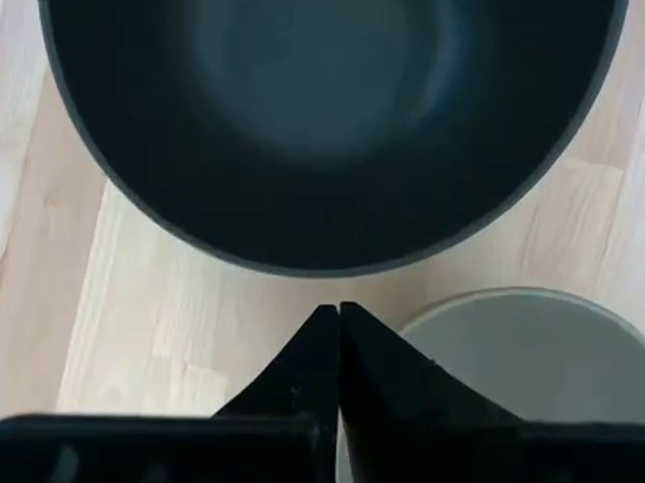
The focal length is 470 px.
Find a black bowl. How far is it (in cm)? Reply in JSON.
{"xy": [323, 117], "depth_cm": 21.3}
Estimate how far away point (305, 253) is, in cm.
14.6
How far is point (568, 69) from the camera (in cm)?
14.0
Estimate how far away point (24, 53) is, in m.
0.260
